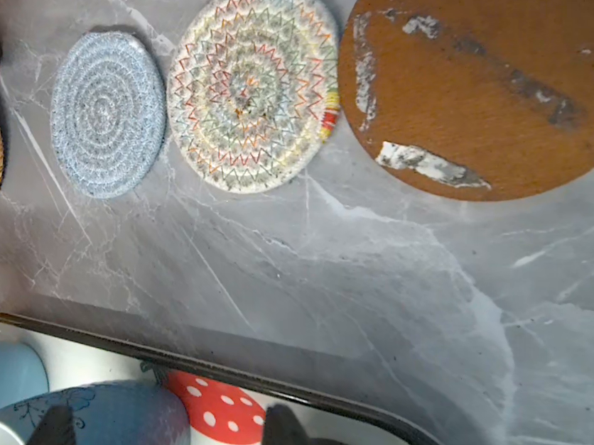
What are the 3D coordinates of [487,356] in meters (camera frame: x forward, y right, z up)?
(0.224, 0.071, -0.048)

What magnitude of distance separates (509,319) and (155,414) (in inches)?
6.60

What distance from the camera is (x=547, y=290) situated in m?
0.215

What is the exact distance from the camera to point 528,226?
21.6 centimetres

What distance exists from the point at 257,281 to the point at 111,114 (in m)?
0.137

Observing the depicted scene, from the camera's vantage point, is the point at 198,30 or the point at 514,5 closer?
the point at 514,5

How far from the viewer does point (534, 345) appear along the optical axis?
0.714 ft

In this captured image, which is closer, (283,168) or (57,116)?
(283,168)

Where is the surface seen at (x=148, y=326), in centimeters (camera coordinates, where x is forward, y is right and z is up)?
(29.2, -9.3, -6.0)

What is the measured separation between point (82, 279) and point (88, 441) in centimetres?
13.5

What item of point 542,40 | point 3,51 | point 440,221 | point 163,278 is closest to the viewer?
point 542,40

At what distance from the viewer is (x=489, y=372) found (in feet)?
0.734

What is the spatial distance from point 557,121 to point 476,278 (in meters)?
0.064

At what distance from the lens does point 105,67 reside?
0.947 feet

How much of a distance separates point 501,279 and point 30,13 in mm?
352

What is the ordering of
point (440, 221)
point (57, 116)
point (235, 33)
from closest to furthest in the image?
point (440, 221) < point (235, 33) < point (57, 116)

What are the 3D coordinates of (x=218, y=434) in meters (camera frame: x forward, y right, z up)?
(0.272, -0.045, -0.106)

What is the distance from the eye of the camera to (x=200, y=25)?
259 millimetres

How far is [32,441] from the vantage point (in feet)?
0.255

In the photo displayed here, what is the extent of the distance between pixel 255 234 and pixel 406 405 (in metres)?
0.098

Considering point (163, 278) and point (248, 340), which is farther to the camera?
point (163, 278)

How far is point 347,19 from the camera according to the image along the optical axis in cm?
23.6

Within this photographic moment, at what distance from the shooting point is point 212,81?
0.846 ft
